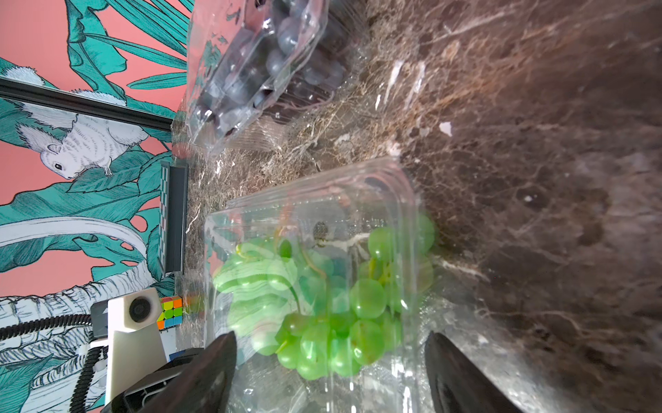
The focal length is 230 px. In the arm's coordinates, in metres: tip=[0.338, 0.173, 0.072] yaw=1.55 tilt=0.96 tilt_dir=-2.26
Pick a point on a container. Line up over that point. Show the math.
Container: at (272, 52)
Where the gripper would land: (406, 311)
Offset right in the image ≈ -0.029 m
Offset up in the image ≈ 0.126 m
Image right, in the arm's axes = (cos(yaw), sin(yaw)) = (cos(1.55), sin(1.55)) = (0.021, 1.000)
Image up, in the arm's axes = (-sin(yaw), cos(yaw)) = (-1.000, 0.021)
Move = offset right × image right + offset up × image up = -0.029 × (0.021, 1.000) + 0.126 × (-1.000, 0.021) = (-0.127, -0.026) m
Goal = tip + move = (0.338, 0.173) + (-0.127, -0.026) = (0.211, 0.147) m
Length of the move = √((-0.127)² + (-0.026)²) = 0.130 m
Lined up to begin with (within 0.02 m)? 0.130 ≥ 0.02, so no
